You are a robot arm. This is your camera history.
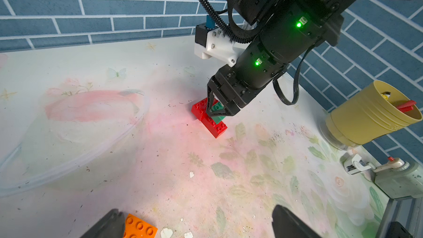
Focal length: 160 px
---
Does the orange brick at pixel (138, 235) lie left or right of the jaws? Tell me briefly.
Left, judging by the image.
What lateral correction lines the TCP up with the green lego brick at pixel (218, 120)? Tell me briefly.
Looks like 4.2 cm to the right.
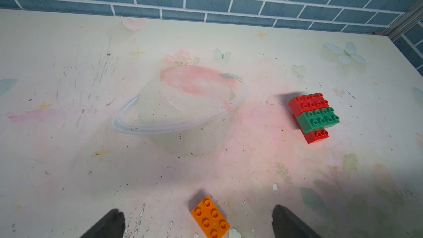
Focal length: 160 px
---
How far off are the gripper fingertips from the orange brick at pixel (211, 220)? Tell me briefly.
13.8 cm away.
